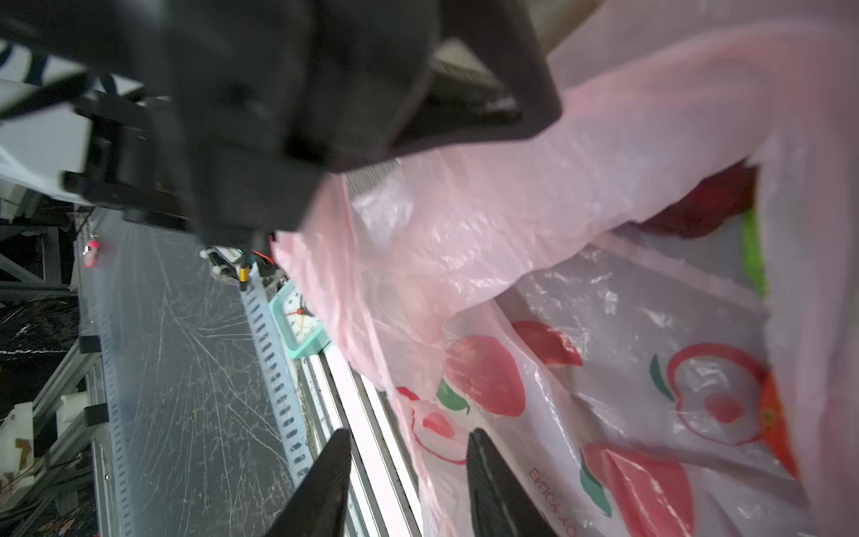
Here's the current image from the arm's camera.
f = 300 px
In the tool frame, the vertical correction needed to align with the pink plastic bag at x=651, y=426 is 2.3 inches down.
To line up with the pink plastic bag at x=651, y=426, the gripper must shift right.
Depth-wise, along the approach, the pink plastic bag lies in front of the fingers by 2.0 inches.
